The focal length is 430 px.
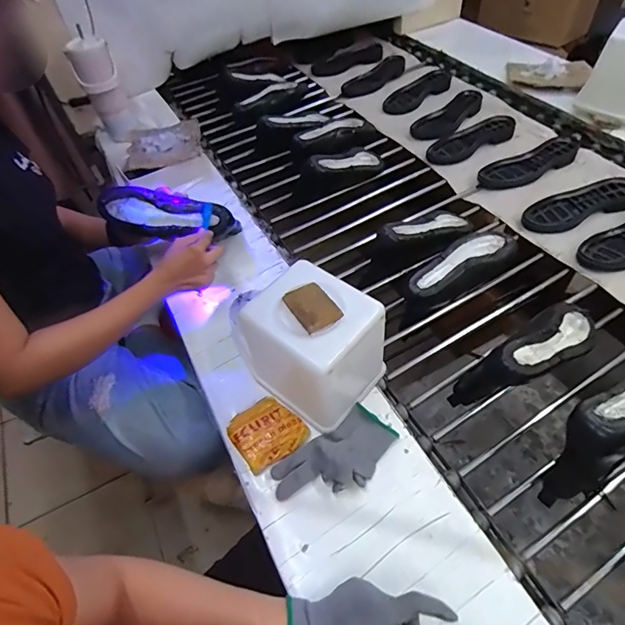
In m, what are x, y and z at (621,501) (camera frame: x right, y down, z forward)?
(0.499, 0.305, 0.694)

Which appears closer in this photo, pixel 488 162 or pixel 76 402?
pixel 76 402

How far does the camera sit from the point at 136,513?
4.343 ft

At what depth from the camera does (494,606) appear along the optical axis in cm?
46.6

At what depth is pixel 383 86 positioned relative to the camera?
1310mm

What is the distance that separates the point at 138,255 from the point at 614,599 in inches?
42.41

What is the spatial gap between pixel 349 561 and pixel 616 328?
1.883 ft

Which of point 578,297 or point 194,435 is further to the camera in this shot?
point 578,297

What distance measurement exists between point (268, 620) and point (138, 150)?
39.67 inches

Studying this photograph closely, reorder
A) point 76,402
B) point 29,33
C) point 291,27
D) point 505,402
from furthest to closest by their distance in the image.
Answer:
point 291,27, point 505,402, point 76,402, point 29,33

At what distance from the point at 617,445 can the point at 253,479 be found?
0.45m

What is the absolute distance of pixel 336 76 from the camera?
4.519ft

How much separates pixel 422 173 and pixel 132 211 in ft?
2.15

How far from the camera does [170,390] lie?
703 mm

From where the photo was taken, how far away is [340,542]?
0.52 meters

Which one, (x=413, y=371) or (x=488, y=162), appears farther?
(x=488, y=162)

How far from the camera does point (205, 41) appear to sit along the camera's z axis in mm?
1208

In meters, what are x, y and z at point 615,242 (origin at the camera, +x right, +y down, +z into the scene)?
(0.567, -0.130, 0.805)

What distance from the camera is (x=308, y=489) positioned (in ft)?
1.83

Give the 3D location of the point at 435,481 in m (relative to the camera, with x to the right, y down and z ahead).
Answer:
(0.158, 0.217, 0.551)

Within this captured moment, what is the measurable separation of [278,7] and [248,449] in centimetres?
124.5

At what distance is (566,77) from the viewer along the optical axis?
117.8cm

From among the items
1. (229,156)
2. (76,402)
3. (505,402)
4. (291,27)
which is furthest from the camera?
(291,27)
